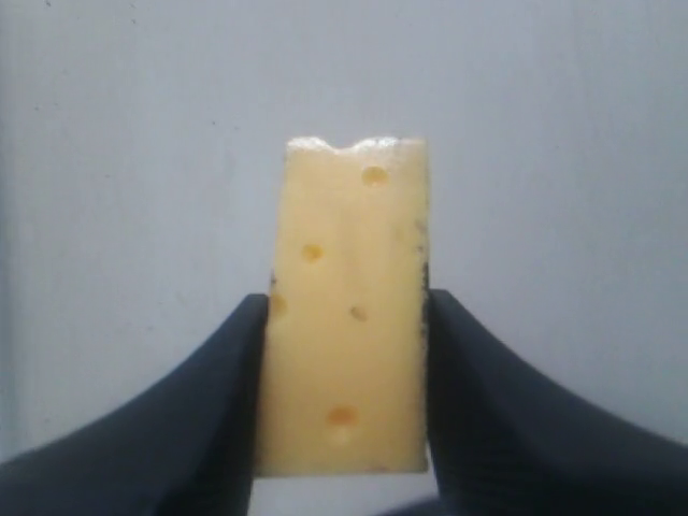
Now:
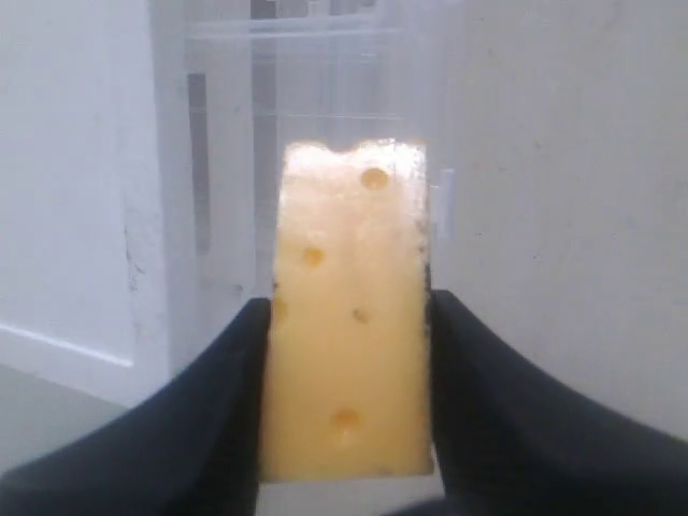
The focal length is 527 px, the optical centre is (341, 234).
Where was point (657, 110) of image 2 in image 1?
hidden
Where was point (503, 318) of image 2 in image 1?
hidden
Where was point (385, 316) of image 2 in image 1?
moved
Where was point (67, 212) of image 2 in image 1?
out of view
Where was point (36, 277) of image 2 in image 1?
out of view
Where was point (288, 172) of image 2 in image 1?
moved
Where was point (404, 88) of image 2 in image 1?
[46, 247]
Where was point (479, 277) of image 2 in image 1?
hidden
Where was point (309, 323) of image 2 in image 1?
moved
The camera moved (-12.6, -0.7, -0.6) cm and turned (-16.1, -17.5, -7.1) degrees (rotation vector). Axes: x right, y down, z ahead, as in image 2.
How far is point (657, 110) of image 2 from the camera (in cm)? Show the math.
Same point in image 1: hidden, so can't triangulate
Estimated depth ≈ 33.6 cm
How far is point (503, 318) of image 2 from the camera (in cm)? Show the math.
Same point in image 1: hidden, so can't triangulate
Estimated depth ≈ 39.4 cm
